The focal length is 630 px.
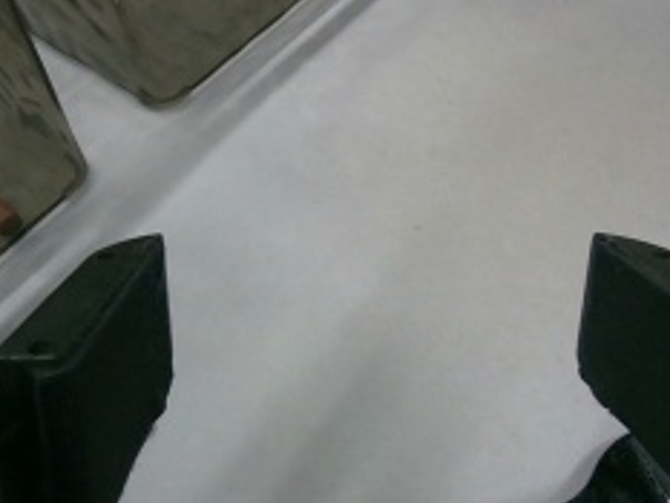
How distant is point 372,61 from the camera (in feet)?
0.766

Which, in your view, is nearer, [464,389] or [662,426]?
[662,426]

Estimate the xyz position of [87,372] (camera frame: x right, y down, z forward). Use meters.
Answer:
(-0.027, 0.013, 0.068)

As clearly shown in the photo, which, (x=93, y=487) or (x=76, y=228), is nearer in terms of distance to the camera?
(x=93, y=487)

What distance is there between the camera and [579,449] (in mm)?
159

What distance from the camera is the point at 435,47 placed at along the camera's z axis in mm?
239

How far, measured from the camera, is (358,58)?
0.234 meters

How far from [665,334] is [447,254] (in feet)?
0.351

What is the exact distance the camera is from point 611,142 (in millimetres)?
214

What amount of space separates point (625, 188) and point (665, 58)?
0.234 ft

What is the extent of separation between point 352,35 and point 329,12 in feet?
0.053

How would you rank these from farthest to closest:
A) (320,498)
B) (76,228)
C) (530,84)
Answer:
(530,84), (76,228), (320,498)

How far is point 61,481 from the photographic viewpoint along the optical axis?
0.068 m

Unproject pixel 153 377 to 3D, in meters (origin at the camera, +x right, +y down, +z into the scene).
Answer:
(-0.026, 0.018, 0.090)

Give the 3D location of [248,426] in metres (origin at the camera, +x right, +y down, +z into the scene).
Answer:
(-0.022, 0.045, 0.160)

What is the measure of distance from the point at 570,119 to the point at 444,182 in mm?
56

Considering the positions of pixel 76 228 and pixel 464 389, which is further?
pixel 76 228

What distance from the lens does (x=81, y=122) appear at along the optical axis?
214mm

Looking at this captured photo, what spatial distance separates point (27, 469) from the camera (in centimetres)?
6.7

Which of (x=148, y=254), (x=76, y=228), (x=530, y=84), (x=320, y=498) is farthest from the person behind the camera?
(x=530, y=84)

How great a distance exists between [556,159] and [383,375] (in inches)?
3.84

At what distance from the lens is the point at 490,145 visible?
212 millimetres

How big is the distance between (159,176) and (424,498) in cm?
12.5
